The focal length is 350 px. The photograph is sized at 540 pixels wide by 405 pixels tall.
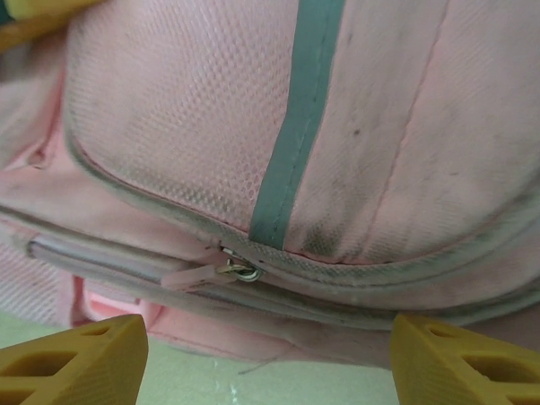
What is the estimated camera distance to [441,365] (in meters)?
0.07

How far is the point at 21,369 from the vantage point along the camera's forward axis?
69 millimetres

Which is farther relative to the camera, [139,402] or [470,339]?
[139,402]

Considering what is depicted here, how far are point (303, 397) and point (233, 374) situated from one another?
0.03 meters

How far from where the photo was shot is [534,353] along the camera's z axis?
0.231 ft

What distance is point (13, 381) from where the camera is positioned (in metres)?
0.06

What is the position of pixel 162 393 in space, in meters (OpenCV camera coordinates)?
(-0.051, 0.091, 0.165)

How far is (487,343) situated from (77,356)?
0.09 metres

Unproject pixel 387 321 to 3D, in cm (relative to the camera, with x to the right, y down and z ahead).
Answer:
(3.5, 3.5, 10.4)

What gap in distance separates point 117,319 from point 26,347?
19 millimetres

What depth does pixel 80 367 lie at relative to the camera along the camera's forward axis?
65mm

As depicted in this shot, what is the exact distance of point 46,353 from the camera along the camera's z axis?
72 millimetres

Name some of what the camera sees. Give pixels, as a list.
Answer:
- metal zipper slider [239,271]

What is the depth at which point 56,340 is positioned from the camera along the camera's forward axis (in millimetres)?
76

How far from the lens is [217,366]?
160 mm

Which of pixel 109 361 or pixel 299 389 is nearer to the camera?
pixel 109 361

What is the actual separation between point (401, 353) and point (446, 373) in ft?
0.07
